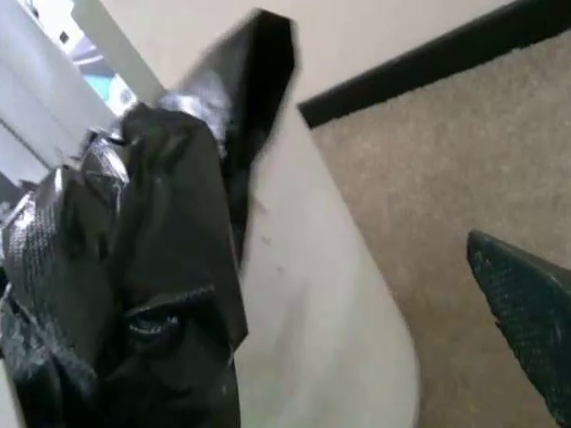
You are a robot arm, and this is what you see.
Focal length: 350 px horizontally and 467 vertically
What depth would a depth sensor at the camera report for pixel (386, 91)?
61.7 cm
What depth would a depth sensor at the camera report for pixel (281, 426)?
21.9 cm
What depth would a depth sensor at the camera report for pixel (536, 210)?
37.0 cm
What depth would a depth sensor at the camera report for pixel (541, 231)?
35.6 cm
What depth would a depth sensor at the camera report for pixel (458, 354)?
34.4 cm
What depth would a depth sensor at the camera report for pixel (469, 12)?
49.7 cm
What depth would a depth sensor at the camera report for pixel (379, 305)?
30.4 cm
